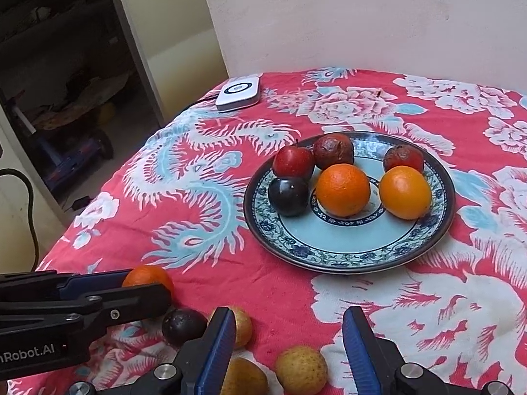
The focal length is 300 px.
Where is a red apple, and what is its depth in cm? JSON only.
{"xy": [294, 161], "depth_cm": 20.8}
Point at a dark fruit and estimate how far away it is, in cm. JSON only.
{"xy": [288, 194], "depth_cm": 19.6}
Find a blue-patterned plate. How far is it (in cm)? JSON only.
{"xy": [372, 241], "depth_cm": 18.0}
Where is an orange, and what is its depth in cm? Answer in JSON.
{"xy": [405, 190], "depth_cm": 16.9}
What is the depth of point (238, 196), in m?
0.238
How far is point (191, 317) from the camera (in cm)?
14.9
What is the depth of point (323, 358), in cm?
12.8
